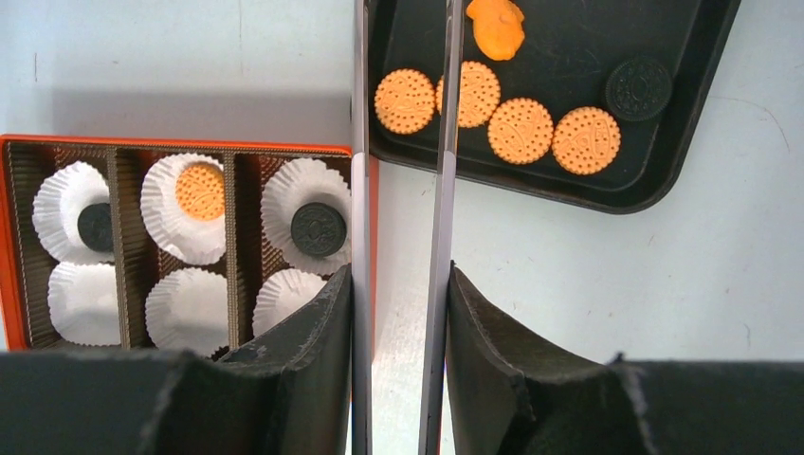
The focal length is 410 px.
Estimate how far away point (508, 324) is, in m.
0.092
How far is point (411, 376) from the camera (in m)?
0.365
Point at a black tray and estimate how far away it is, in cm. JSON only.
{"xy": [584, 33], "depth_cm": 29.6}
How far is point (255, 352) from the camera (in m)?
0.074
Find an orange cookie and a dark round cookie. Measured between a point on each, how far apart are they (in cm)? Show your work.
Orange cookie: pixel (587, 130), depth ≈ 29.7 cm
Dark round cookie: pixel (317, 225), depth ≈ 33.6 cm
Difference across the image ≈ 21.6 cm
Depth difference = 33.6 − 29.7 = 3.9 cm
Distance = √(difference across the image² + depth difference²) = √(21.6² + 3.9²) = 21.9 cm
